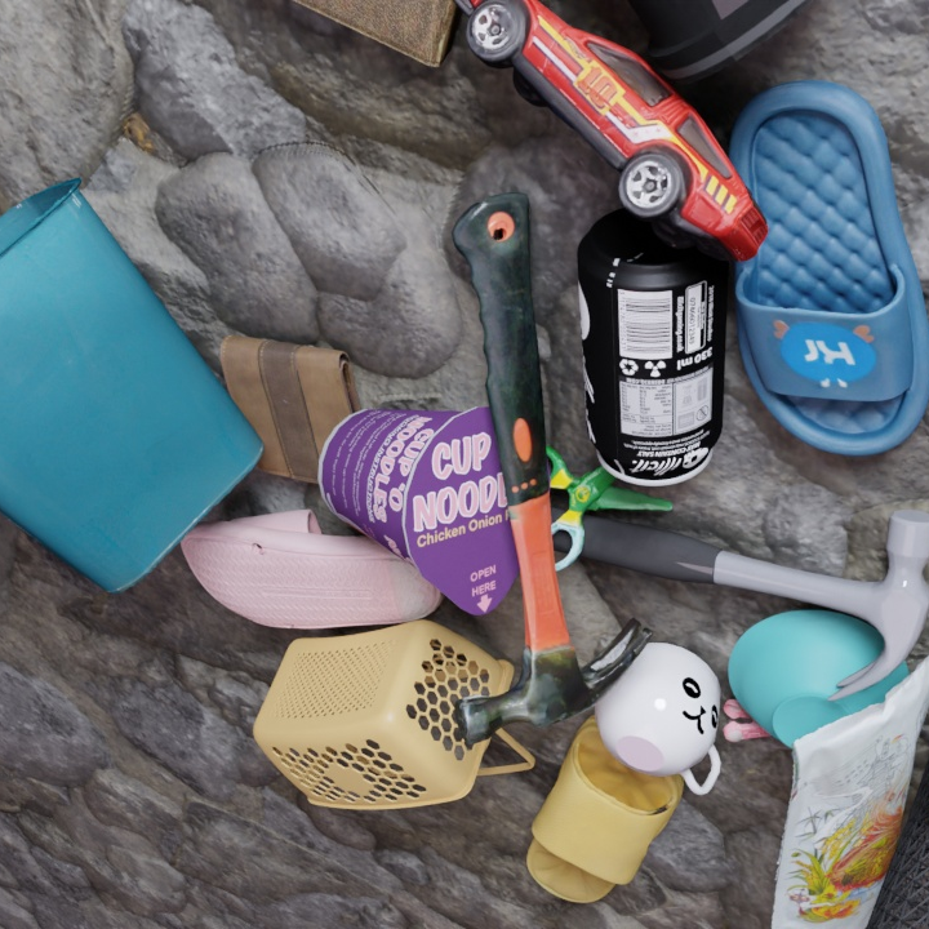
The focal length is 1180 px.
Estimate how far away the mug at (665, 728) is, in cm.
87.0
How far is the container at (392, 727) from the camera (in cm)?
96.5
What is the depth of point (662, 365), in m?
0.62
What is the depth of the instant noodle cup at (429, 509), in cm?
78.7
